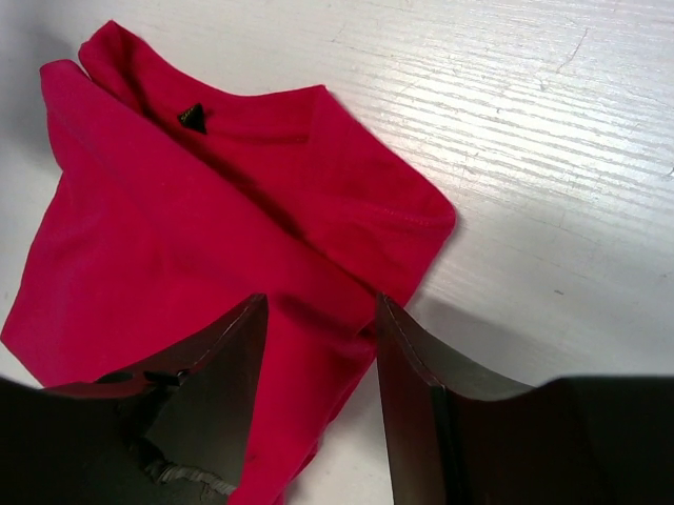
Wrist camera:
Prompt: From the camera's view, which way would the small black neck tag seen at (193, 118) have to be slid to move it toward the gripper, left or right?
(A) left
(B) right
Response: (B) right

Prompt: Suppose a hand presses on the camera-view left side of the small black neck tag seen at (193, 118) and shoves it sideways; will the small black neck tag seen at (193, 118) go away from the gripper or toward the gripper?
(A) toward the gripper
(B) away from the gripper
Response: (A) toward the gripper

